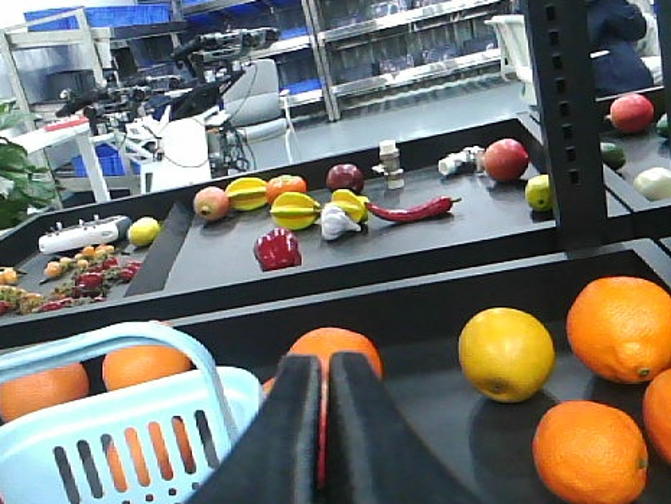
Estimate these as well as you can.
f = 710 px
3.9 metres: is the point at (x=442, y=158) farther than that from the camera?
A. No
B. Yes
A
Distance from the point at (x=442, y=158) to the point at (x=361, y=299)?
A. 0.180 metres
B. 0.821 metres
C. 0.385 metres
B
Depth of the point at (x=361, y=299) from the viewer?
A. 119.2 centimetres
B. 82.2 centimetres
B
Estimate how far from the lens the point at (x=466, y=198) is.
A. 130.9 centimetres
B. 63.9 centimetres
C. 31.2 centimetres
A
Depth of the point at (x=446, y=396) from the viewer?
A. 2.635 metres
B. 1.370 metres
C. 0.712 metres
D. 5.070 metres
C
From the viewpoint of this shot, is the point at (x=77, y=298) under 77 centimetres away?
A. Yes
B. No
B
